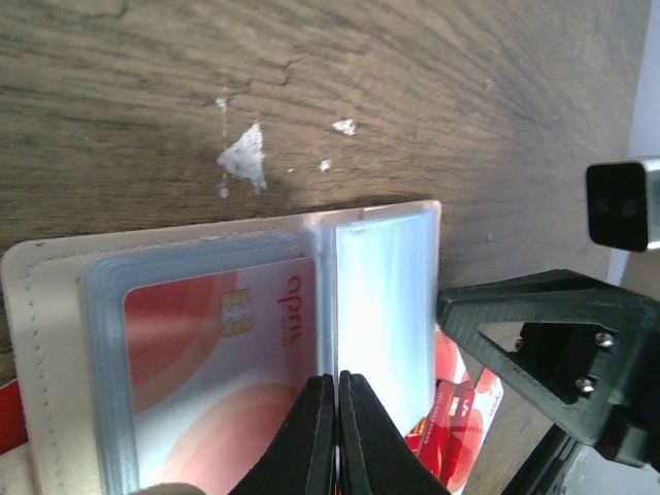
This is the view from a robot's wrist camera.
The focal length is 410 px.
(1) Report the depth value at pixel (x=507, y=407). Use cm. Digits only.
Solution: 31.9
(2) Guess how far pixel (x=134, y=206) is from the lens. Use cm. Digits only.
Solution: 9.1
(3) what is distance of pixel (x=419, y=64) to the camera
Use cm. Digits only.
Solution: 16.4
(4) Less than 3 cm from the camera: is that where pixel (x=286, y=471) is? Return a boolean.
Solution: False
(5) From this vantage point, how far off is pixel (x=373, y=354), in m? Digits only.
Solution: 0.154
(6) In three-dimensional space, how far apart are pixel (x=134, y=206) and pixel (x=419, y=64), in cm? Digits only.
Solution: 12.7
